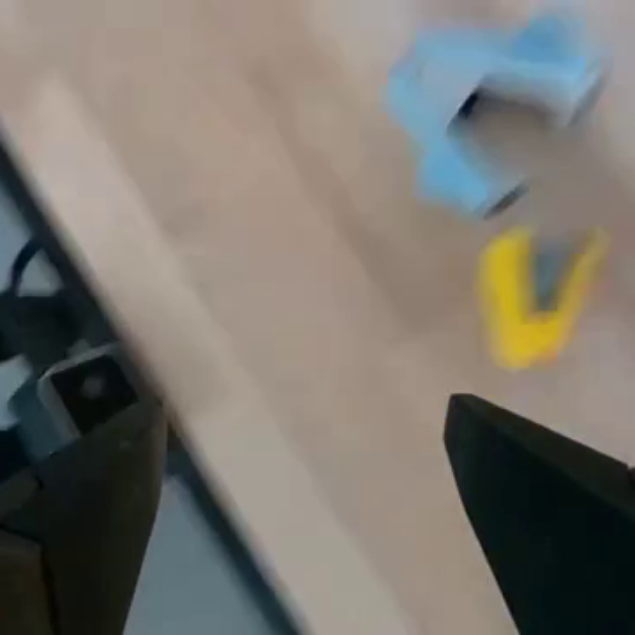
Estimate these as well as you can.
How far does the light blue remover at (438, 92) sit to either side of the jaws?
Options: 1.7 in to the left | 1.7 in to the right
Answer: 1.7 in to the right
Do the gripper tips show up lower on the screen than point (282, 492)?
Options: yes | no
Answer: no
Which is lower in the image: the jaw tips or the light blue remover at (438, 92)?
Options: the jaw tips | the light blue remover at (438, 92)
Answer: the jaw tips
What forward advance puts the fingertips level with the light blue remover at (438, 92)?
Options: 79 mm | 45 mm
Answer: 79 mm
